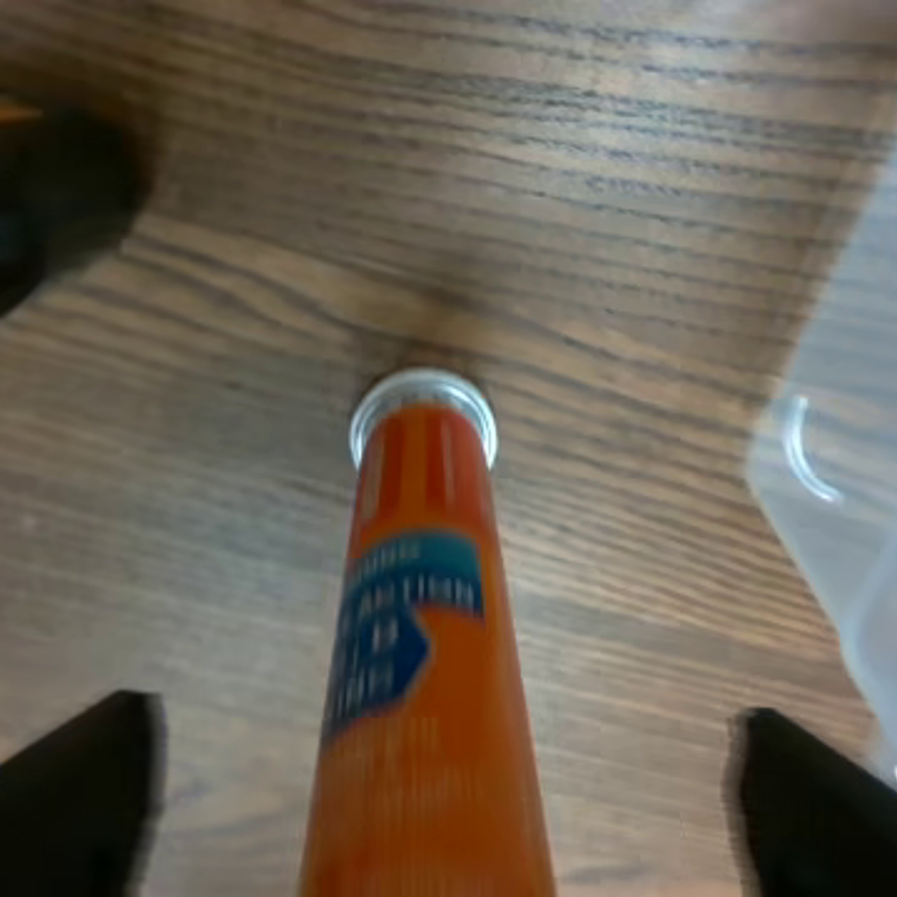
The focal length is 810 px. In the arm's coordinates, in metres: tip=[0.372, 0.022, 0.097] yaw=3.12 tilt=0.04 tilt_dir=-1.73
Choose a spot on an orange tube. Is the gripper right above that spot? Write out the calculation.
Orange tube: at (427, 825)
Spot straight below the gripper: (435, 737)
Offset right in the image ≈ 0.000 m
Offset up in the image ≈ 0.003 m
Image right, in the arm's axes = (cos(yaw), sin(yaw)) = (cos(3.12), sin(3.12)) = (-1.000, 0.022)
Image up, in the arm's axes = (-sin(yaw), cos(yaw)) = (-0.022, -1.000)
Move = offset right × image right + offset up × image up = 0.000 × (-1.000, 0.022) + 0.003 × (-0.022, -1.000) = (0.000, -0.003) m
Target = tip + move = (0.372, 0.022) + (0.000, -0.003) = (0.372, 0.019) m
Length of the move = √(0.000² + (-0.003)²) = 0.003 m
Lined up (within 0.02 m)? 0.003 < 0.02, so yes
